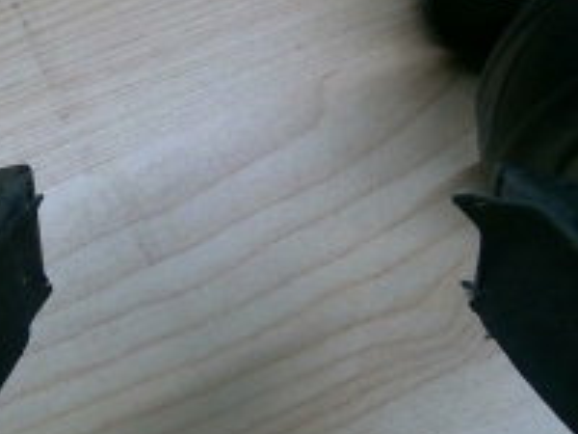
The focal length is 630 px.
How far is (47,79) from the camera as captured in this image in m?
0.170

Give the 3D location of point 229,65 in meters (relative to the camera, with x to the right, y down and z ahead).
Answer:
(-0.017, -0.043, 0.178)

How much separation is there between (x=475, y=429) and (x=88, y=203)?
10.9cm

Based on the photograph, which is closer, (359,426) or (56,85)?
(359,426)

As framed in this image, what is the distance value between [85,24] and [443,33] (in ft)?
0.339

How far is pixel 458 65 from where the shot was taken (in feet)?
0.613

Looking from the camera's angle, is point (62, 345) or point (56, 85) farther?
point (56, 85)

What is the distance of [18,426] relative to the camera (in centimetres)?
13.7

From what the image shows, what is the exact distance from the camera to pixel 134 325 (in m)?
0.149

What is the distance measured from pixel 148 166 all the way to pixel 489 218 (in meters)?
0.093

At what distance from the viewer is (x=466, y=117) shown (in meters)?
0.181

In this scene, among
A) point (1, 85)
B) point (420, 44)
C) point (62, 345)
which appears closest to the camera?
point (62, 345)

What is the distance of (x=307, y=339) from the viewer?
15.3cm

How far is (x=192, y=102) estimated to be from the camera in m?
0.172

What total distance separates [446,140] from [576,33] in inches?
2.30

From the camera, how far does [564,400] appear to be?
9.0 centimetres

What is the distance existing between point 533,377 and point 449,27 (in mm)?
114

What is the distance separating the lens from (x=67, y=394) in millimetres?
141

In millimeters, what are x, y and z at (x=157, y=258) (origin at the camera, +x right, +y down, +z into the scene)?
(-33, 11, 155)

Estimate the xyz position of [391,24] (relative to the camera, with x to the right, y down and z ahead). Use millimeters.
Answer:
(30, -57, 189)

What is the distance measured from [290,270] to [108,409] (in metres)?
0.055

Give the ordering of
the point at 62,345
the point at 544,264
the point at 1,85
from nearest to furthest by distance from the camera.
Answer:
the point at 544,264
the point at 62,345
the point at 1,85

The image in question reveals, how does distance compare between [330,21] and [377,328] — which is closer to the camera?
[377,328]
